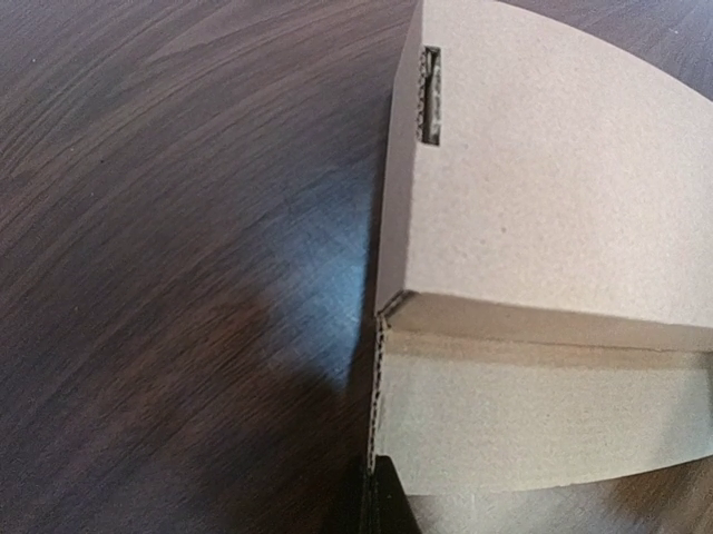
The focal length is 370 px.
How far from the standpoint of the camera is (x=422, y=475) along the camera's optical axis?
0.104m

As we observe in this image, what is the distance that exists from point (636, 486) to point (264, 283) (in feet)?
0.560

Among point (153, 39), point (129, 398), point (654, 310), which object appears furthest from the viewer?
point (153, 39)

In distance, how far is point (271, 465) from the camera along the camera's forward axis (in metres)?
0.102

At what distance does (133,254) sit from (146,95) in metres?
0.071

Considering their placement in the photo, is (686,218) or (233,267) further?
(233,267)

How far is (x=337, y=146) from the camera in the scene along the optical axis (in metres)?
0.129

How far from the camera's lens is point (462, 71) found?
0.071m

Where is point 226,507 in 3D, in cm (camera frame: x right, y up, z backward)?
(-4.3, -7.1, -9.6)

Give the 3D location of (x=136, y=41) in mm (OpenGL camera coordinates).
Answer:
(-110, 114, -132)

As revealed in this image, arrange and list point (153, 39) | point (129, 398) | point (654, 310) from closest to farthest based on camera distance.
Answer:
point (654, 310) < point (129, 398) < point (153, 39)

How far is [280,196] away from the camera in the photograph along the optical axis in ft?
0.400

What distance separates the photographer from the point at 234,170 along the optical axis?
122 millimetres

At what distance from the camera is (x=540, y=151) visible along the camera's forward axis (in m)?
0.069

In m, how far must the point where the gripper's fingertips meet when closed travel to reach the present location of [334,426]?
0.019

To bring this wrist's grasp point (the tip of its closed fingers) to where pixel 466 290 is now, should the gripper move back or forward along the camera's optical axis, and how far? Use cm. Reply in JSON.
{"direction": "back", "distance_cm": 2.9}

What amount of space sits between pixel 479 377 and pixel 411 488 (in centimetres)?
4.1

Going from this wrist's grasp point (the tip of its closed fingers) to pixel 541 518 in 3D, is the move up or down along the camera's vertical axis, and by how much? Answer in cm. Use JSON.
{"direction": "down", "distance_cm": 3.4}

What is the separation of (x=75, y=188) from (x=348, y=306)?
0.116 m

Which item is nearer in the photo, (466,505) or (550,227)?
(550,227)

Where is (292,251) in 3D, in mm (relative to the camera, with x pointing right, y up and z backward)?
(-23, 9, -118)

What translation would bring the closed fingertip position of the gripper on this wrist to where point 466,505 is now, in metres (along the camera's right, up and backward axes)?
(0.032, -0.021, -0.011)

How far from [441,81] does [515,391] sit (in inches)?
3.59

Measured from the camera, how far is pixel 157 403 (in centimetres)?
10.1

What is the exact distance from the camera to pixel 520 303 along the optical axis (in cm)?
6.4

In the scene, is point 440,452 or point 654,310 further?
point 440,452

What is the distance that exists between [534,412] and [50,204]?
193mm
